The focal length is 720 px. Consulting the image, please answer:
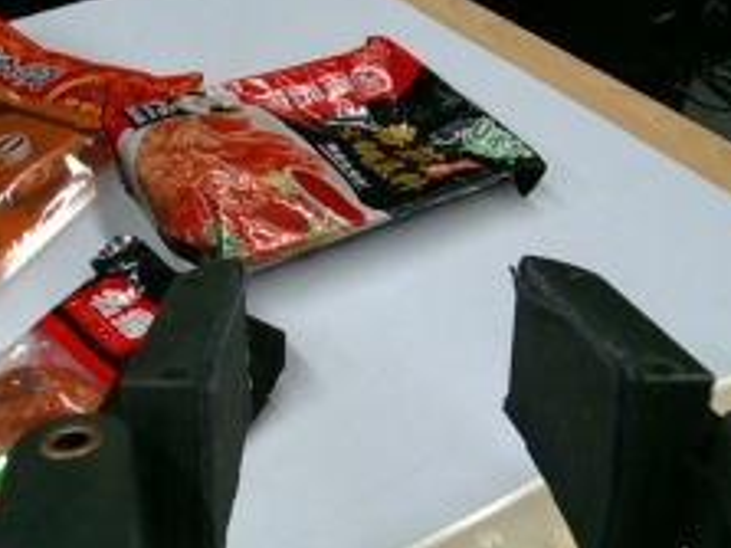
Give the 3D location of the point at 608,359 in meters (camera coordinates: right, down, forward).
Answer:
(0.025, 0.009, 0.075)

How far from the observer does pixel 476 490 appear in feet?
0.899

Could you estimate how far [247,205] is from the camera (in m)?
0.326

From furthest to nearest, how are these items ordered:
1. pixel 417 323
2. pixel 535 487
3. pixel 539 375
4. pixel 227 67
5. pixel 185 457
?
pixel 227 67
pixel 417 323
pixel 535 487
pixel 539 375
pixel 185 457

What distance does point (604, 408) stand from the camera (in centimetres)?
7.6

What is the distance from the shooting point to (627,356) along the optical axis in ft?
0.245

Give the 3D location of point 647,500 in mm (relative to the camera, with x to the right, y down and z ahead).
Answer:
(29, 23, 75)

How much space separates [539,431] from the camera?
9.4cm

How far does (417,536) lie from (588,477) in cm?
19.3

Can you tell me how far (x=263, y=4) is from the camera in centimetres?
55.3

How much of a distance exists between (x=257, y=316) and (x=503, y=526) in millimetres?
154

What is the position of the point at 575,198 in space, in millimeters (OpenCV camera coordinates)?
(115, -42, 400)

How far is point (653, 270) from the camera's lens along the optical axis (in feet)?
1.190

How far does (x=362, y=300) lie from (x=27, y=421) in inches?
6.05

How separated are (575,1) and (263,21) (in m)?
1.262

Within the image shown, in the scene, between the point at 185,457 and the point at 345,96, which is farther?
the point at 345,96

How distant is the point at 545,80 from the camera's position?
51.8 centimetres

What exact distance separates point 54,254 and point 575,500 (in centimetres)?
32.4

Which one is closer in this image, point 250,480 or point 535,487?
point 535,487

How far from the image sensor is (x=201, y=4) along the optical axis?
1.799ft

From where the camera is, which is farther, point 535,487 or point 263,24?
point 263,24

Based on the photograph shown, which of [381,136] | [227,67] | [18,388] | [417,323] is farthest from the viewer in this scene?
[227,67]

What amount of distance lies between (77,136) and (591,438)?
37.9cm
